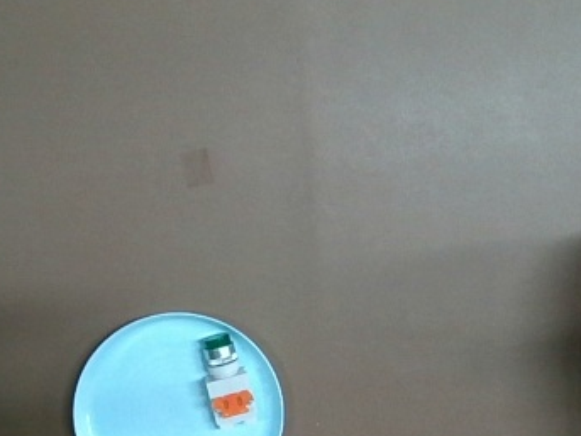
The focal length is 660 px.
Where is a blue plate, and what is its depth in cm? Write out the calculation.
Pixel: (148, 435)
Edge pixels: (73, 413), (283, 413)
Apparent size = 283 - 73 = 210 px
Real size ≈ 18.5 cm
Depth = focal length * real size / apparent size = 660 * 18.5 / 210 = 58.1 cm
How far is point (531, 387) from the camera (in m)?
0.597
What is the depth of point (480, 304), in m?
0.584
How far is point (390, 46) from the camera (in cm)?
54.7
